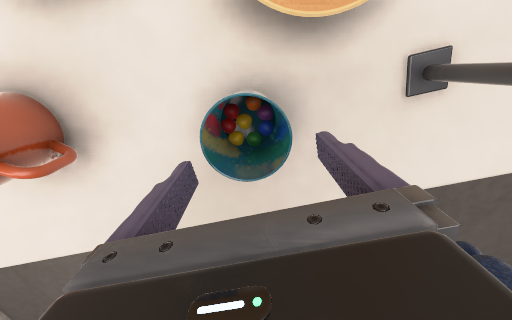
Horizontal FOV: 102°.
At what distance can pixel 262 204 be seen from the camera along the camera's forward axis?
0.968 feet

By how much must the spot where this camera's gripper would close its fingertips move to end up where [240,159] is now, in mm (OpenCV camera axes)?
(-15, 0, 33)

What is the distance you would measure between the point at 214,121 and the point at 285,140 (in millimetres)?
73

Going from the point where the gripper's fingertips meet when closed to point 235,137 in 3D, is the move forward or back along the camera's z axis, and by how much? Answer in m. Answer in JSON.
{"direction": "forward", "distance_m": 0.044}

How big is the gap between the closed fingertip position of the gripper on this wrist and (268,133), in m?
0.054

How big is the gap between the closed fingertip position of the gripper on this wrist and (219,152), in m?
0.039

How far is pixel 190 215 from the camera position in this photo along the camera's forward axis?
0.302 metres

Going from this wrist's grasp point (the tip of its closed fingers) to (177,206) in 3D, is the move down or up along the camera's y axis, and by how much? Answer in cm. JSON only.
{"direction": "down", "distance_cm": 3.3}

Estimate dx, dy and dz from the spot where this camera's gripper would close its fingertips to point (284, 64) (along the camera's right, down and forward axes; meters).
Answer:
(0.032, -0.102, 0.038)

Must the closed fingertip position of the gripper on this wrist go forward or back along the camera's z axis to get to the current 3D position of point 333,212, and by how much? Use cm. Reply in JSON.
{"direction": "back", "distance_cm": 11.8}

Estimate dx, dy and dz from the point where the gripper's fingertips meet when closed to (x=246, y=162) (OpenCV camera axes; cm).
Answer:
(-0.8, 0.3, 2.9)

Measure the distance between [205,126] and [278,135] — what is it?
0.078 meters

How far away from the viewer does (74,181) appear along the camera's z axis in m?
0.278

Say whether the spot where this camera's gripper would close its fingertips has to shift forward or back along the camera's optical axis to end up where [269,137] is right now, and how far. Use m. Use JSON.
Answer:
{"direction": "forward", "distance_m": 0.059}

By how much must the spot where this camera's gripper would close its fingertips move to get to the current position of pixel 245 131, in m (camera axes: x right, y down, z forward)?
(-0.011, -0.033, 0.058)

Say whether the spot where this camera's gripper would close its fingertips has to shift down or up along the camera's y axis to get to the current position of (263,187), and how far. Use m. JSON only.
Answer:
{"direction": "down", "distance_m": 0.038}

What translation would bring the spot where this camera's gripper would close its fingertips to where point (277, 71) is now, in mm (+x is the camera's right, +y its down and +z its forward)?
(25, -95, 40)

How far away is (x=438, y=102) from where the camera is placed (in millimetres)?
241

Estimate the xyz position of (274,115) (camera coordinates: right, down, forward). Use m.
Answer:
(0.021, -0.050, 0.236)

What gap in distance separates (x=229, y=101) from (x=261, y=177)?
0.098 m
